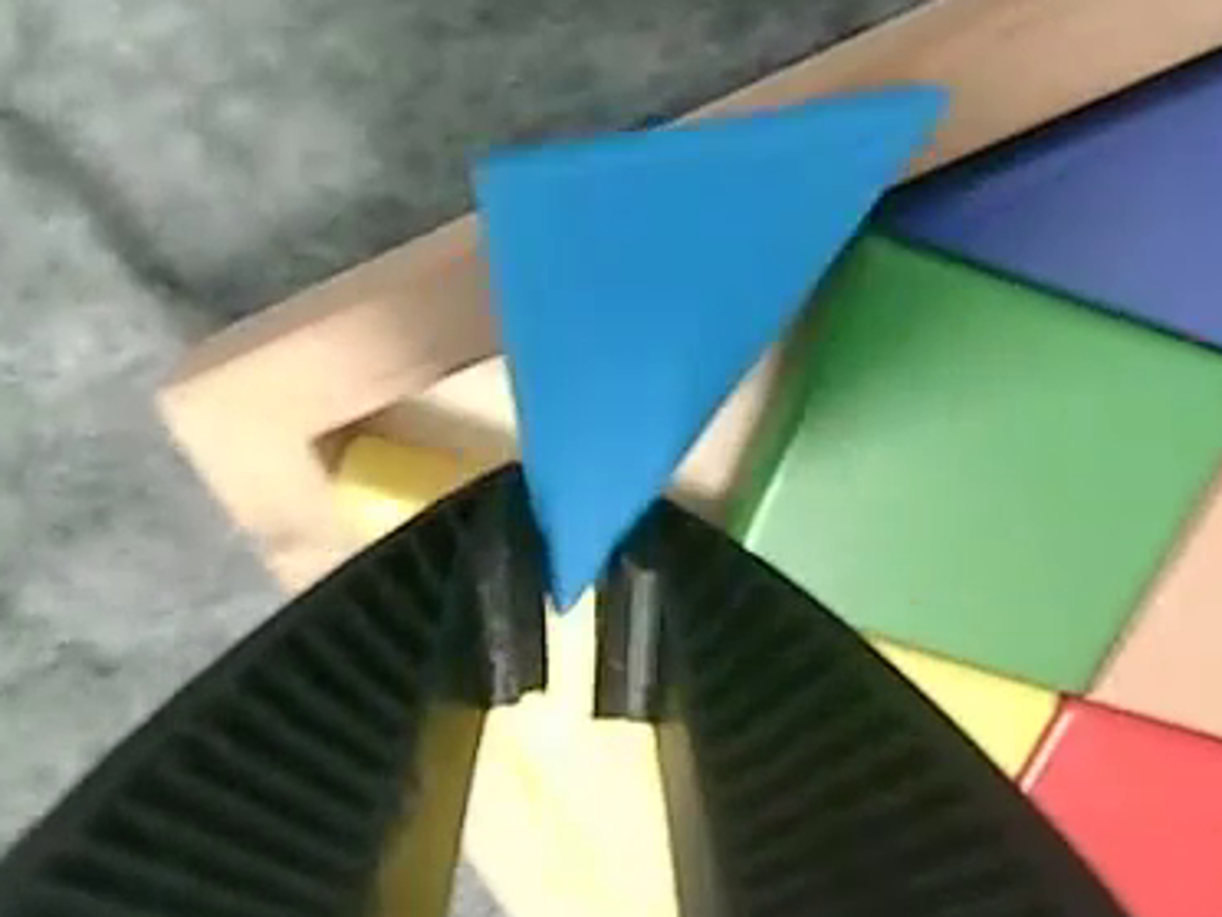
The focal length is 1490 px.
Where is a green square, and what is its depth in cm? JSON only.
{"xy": [987, 455], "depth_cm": 13.2}
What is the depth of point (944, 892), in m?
0.083
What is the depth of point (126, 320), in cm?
14.2
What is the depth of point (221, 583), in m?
0.155
